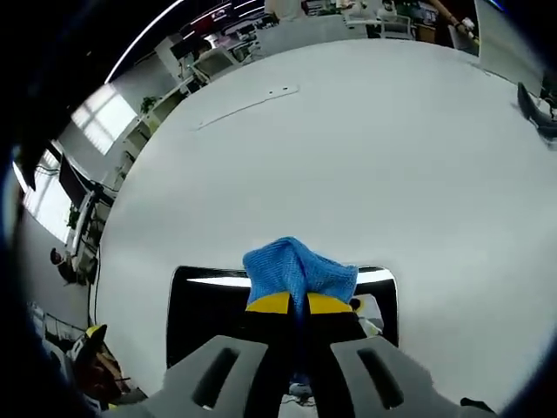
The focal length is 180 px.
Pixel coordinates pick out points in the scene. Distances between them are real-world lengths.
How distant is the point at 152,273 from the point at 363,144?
320 millimetres

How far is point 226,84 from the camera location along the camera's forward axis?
21.87 inches

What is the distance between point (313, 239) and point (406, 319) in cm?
9.9

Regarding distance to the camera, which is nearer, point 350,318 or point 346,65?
point 350,318

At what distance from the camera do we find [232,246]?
0.171m

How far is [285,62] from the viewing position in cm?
48.0

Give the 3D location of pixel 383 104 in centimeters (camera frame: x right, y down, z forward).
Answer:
(14.4, -16.2, 21.3)

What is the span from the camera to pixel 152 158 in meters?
0.425

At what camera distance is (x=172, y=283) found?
0.169m

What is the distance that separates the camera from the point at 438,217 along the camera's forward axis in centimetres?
11.8

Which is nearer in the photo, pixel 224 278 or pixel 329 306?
pixel 329 306

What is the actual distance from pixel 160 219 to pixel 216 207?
0.418 ft

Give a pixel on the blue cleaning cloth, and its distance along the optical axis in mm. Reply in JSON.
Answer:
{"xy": [299, 267], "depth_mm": 109}

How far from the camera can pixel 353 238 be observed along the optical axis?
0.138m

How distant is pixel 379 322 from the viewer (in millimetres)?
94

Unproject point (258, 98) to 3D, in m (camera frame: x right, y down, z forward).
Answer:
(-0.062, -0.245, 0.340)

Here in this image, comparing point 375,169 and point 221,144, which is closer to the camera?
point 375,169

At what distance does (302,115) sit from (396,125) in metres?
0.138
